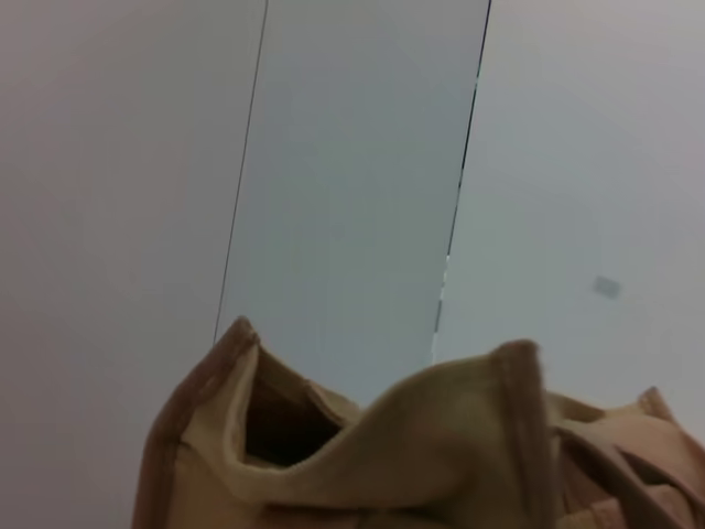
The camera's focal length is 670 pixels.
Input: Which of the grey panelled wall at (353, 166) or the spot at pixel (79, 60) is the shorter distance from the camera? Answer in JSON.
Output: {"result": "spot at pixel (79, 60)"}
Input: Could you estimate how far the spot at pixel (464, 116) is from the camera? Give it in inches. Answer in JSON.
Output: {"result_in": 35.6}
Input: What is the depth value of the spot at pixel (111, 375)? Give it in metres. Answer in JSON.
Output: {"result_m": 0.511}
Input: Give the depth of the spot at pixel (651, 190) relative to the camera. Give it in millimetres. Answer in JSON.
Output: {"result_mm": 814}
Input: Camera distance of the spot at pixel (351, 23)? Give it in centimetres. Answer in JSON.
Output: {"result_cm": 68.3}
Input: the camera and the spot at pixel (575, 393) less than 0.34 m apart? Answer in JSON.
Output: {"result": false}
